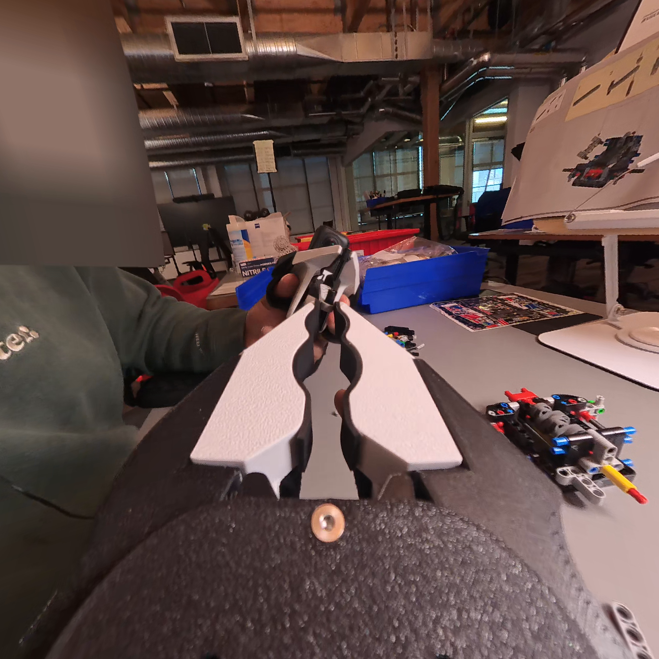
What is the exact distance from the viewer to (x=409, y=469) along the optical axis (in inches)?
2.46

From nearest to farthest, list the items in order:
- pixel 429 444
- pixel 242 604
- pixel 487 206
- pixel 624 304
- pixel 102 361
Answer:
pixel 242 604
pixel 429 444
pixel 102 361
pixel 624 304
pixel 487 206

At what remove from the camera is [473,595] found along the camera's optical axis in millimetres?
42

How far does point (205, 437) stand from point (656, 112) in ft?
1.723

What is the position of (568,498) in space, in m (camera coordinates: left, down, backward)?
(-0.165, 0.117, -0.190)

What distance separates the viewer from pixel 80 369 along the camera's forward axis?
0.245 meters

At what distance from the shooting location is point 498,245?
6.812 ft

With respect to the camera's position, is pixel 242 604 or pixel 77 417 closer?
pixel 242 604

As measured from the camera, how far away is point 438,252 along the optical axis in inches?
25.03

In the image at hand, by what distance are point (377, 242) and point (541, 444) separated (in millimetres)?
793

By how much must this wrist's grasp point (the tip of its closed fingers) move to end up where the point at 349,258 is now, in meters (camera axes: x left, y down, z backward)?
(-0.014, -0.035, -0.041)

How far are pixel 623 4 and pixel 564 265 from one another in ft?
13.000

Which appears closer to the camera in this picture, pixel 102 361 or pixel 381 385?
pixel 381 385

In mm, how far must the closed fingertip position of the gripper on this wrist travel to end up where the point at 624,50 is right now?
526

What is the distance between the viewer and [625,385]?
289 mm

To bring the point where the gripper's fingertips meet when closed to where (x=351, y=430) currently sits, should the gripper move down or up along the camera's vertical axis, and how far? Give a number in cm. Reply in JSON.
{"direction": "down", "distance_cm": 4.0}

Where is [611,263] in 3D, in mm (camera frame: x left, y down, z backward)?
(-388, -91, -381)

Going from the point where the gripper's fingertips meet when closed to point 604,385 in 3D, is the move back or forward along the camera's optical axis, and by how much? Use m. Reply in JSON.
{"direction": "forward", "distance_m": 0.141}

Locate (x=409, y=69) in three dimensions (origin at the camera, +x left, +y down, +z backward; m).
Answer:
(-1.030, -3.338, -3.554)

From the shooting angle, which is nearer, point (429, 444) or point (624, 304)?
point (429, 444)

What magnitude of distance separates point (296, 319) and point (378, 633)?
0.092 m

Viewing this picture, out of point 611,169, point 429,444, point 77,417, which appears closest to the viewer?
point 429,444

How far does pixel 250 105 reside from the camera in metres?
4.951

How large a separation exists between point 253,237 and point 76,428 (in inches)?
46.76

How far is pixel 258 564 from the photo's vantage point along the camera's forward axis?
4.5 cm

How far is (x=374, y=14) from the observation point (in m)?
3.494

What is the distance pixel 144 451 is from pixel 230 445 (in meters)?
0.020
